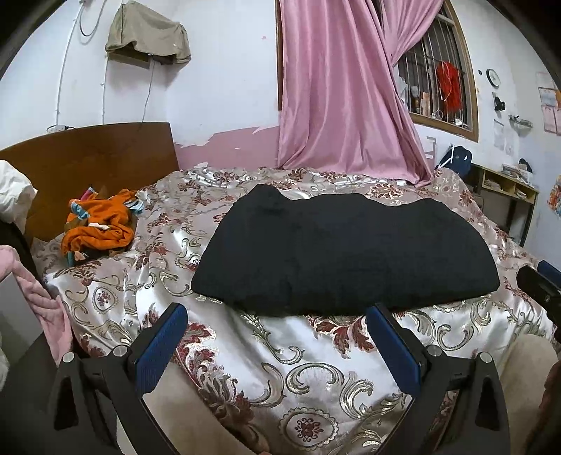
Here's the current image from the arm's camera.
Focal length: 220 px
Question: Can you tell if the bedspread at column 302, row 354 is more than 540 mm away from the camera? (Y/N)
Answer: N

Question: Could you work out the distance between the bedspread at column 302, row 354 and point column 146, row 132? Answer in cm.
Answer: Roughly 147.7 cm in a straight line.

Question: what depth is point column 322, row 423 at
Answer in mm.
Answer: I'd say 185 mm.

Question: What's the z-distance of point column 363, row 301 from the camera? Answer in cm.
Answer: I'd estimate 26.2 cm.

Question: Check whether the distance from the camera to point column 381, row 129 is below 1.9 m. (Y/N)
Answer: Y

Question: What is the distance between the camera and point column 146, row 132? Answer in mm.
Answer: Roughly 1072 mm.

